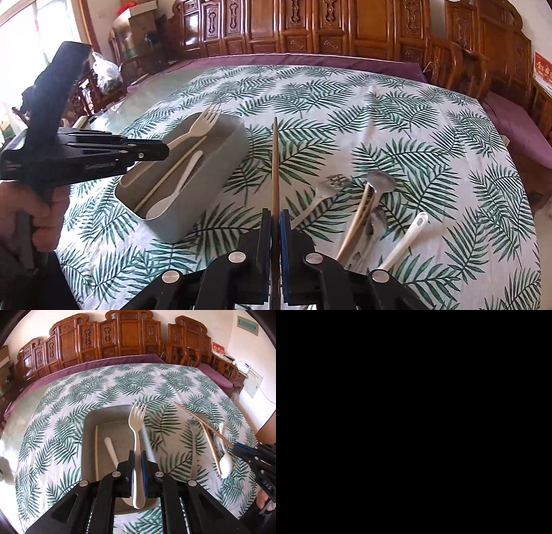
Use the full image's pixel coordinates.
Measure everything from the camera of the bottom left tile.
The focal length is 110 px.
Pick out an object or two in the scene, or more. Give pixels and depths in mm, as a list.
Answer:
- white fork (137,422): 161 mm

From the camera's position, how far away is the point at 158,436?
0.25m

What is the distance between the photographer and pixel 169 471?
0.20 m

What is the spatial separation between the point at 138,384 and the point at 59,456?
354mm

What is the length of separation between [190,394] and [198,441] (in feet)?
0.69

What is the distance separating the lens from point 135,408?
174 millimetres

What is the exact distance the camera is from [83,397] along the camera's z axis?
334 millimetres

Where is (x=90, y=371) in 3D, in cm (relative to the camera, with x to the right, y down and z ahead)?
(-25.4, -30.3, 47.2)

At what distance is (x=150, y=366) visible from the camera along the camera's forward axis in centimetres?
50.7

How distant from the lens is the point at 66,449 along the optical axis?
21.5 centimetres

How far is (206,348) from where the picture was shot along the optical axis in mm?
930

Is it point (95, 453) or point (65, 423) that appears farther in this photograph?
point (65, 423)

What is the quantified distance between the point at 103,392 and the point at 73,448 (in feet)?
0.72

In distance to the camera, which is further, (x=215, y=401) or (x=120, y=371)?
(x=120, y=371)

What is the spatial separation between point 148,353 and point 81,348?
30.00 inches

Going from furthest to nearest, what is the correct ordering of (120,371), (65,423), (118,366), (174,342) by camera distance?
1. (174,342)
2. (118,366)
3. (120,371)
4. (65,423)

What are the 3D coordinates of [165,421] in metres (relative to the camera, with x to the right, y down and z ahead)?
(0.074, -0.016, 0.277)

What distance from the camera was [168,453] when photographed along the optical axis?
0.22 metres
